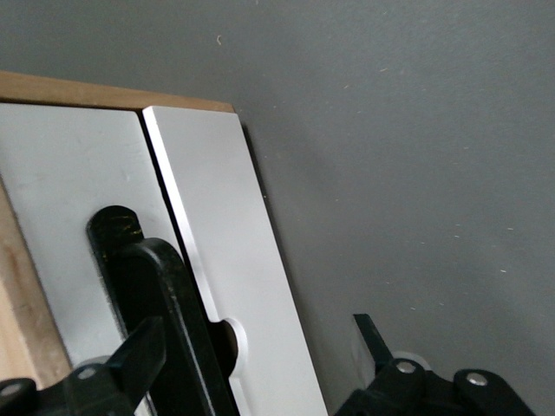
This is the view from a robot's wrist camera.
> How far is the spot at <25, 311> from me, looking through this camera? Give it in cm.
13 cm
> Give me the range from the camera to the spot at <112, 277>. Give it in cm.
16 cm
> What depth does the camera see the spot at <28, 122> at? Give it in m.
0.14 m
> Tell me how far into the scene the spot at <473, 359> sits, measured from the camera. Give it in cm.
26 cm
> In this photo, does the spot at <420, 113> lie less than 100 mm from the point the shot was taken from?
nope
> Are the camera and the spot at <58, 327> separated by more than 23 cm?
nope
